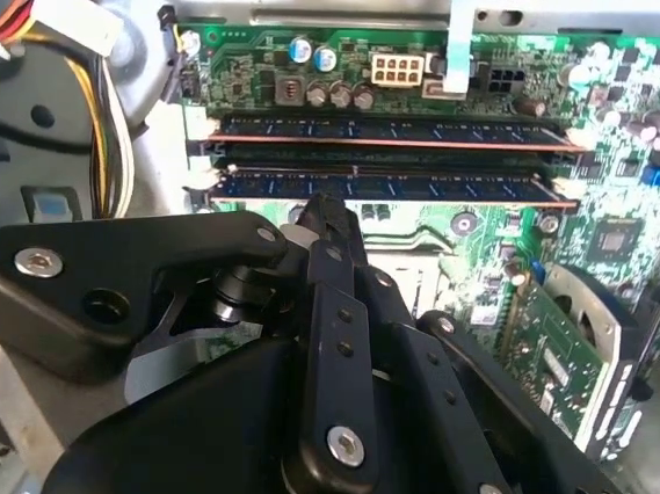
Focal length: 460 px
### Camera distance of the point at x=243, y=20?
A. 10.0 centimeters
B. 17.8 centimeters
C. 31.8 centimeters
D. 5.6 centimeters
B

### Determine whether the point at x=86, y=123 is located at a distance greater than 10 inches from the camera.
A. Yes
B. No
B

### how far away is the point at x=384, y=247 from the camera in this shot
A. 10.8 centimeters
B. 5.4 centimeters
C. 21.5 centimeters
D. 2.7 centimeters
C

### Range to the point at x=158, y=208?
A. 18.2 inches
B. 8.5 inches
B

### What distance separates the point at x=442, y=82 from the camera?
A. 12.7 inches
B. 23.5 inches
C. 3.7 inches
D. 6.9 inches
D

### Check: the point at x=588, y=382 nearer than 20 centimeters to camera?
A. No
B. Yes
B

